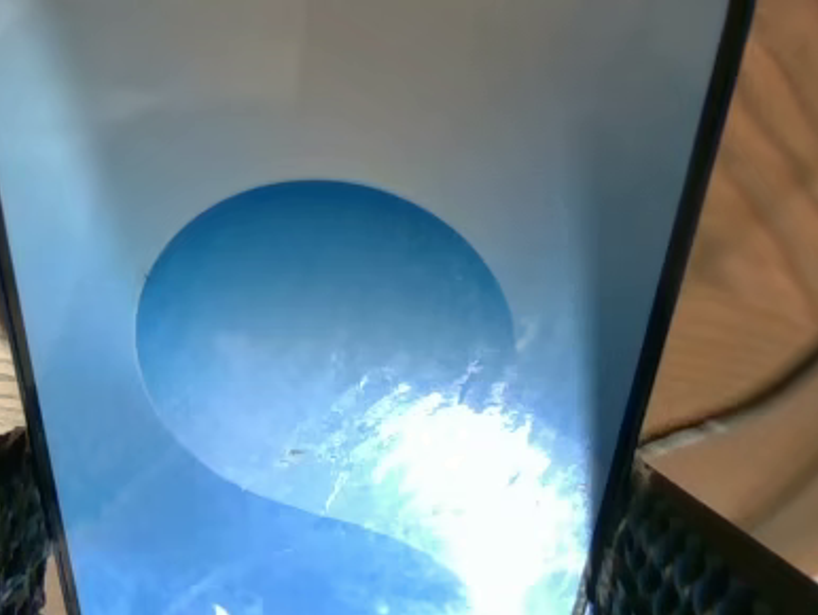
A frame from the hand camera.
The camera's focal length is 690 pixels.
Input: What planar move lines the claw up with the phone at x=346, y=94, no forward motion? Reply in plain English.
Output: 2 millimetres to the right and 56 millimetres up should do it.
